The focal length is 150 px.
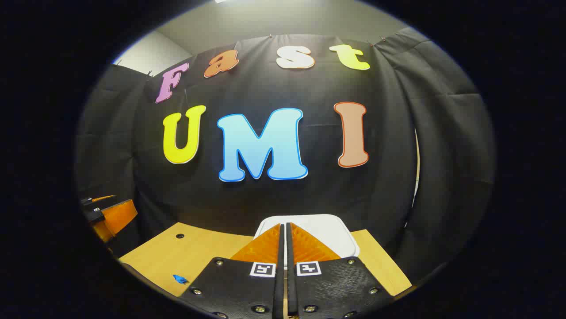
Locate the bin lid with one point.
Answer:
(330, 232)

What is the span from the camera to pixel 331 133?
1.680ft

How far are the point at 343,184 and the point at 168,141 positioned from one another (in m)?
0.863

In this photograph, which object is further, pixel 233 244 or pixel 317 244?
pixel 233 244

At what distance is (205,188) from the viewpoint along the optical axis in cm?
56.8

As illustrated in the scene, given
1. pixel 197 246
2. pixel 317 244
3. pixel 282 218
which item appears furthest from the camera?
pixel 197 246

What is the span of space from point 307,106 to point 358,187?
1.425 feet

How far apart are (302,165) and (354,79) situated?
530 millimetres

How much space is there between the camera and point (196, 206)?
58.8 centimetres

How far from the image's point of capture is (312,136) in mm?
516

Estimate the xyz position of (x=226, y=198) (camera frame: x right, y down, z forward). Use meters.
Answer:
(-0.250, 0.170, 0.567)

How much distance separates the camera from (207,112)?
533mm

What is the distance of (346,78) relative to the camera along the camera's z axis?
1.617 feet

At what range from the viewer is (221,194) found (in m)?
0.565

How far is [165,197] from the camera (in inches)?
22.37

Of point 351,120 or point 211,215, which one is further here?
point 211,215

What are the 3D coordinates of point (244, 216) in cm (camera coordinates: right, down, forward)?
(-17.3, 26.6, 57.6)

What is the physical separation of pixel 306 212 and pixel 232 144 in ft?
1.416

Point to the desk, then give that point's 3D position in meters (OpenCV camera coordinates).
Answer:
(198, 255), at (-0.372, 0.455, 0.406)
